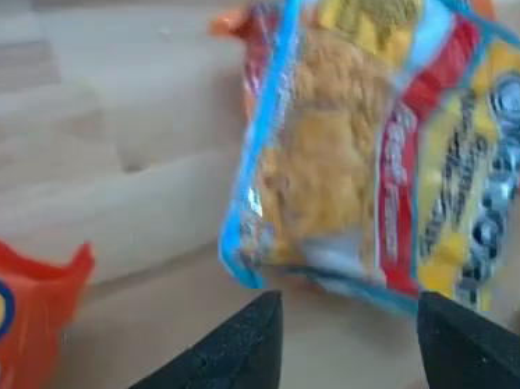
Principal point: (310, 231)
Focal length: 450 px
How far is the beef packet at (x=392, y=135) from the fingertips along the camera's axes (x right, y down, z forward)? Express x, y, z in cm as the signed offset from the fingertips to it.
(1.7, -5.1, 4.2)
